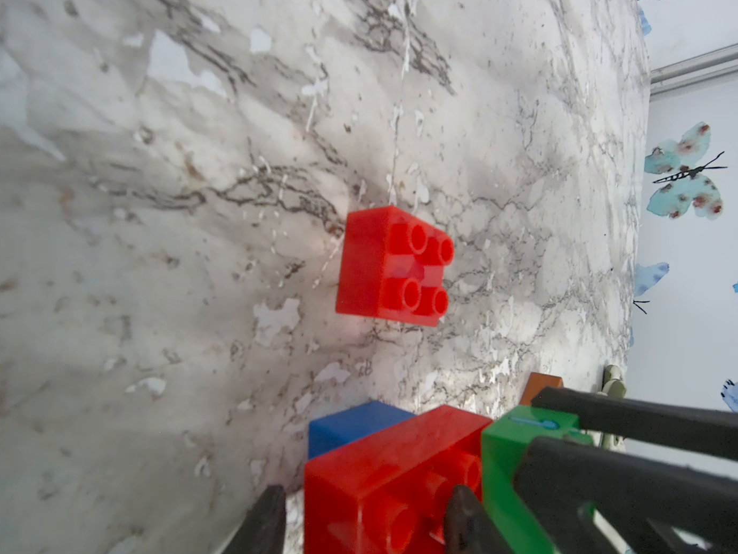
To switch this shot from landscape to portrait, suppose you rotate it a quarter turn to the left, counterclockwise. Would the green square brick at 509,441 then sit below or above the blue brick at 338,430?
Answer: above
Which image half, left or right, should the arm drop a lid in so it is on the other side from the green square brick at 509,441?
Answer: left
